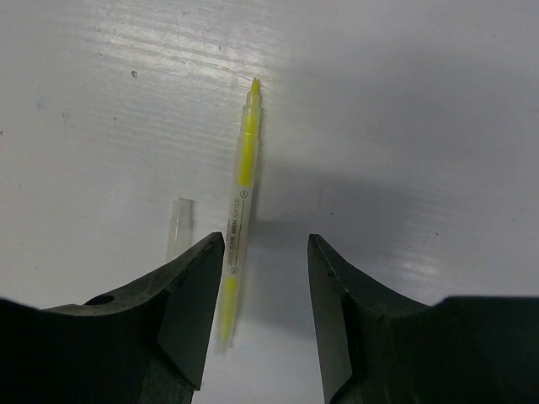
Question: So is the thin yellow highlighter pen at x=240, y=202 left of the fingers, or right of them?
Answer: That's left.

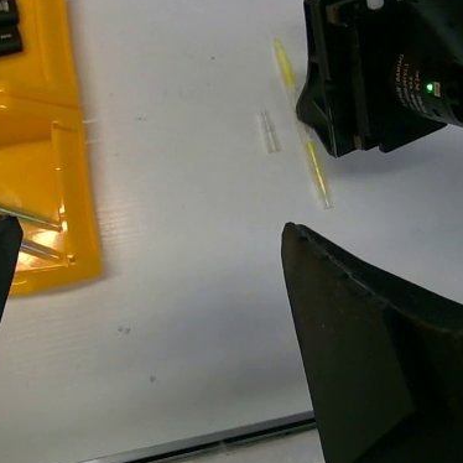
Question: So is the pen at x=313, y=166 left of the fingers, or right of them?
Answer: That's right.

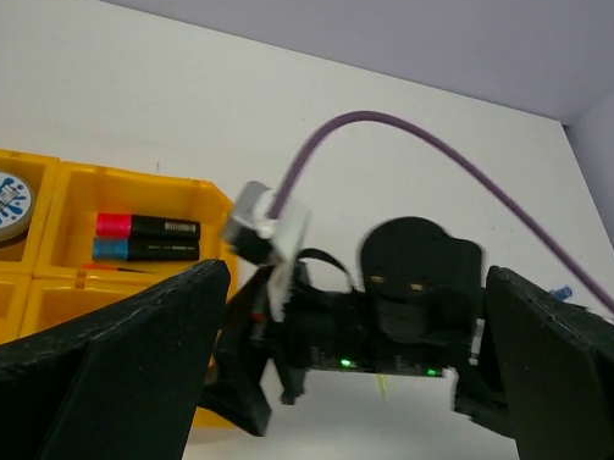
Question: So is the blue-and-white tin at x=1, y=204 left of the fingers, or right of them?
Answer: That's left.

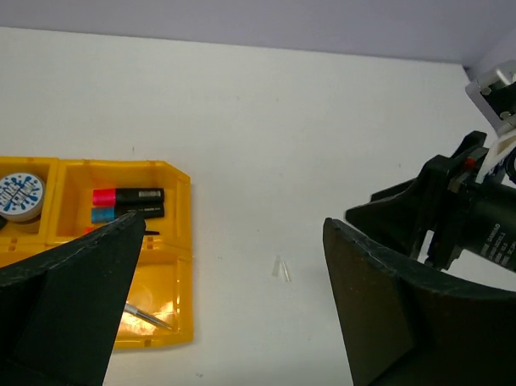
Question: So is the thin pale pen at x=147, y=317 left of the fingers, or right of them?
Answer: That's left.

